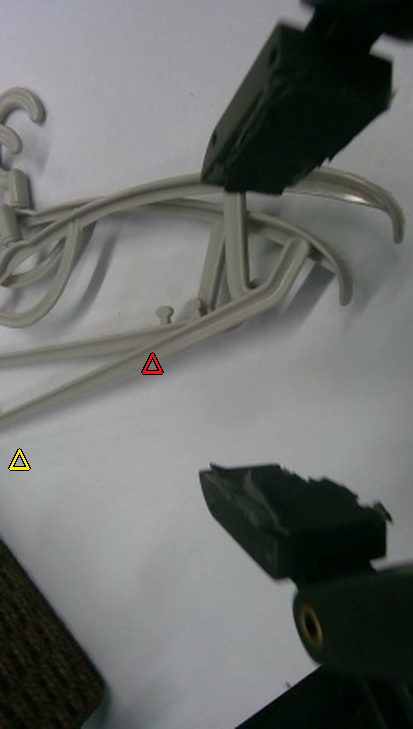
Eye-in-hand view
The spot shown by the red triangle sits 22.8 centimetres from the camera.
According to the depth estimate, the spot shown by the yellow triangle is 30.5 centimetres from the camera.
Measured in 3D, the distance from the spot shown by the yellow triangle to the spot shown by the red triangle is 16.3 centimetres.
